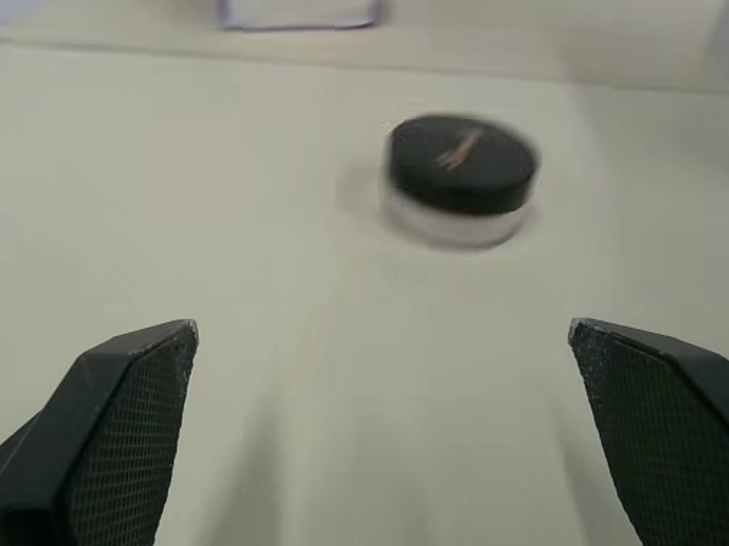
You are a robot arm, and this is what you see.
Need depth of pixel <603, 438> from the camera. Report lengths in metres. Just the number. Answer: 0.094
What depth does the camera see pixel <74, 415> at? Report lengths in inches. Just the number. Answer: 2.5
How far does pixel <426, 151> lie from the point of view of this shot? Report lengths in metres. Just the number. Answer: 0.199
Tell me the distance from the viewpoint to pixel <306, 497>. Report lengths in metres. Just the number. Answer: 0.127
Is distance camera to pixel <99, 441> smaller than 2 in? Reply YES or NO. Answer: NO
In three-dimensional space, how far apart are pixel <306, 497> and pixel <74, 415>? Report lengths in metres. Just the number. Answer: 0.075
